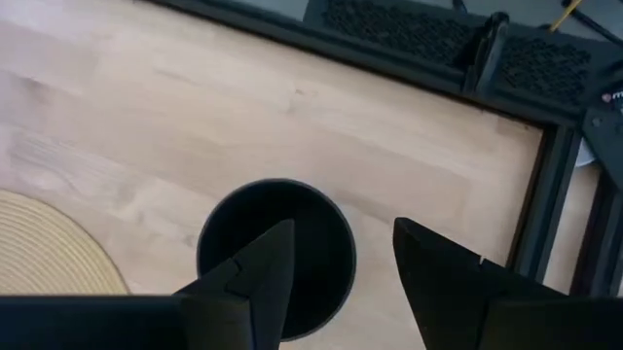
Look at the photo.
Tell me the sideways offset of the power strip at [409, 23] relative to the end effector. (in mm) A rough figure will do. 78 right
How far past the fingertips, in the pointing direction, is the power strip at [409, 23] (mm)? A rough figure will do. 225
